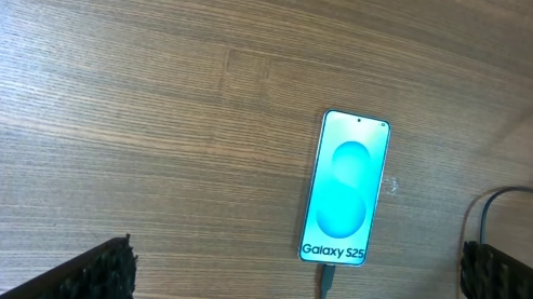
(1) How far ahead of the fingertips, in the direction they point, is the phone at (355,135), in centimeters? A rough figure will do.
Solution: Approximately 23 cm.
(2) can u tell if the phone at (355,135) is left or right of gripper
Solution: I'm going with right.
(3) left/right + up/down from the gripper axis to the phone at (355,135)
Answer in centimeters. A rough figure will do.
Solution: The gripper should go 5 cm to the right and 8 cm down.
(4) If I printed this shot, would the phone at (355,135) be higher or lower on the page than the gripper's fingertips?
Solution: The phone at (355,135) is higher in the shot.
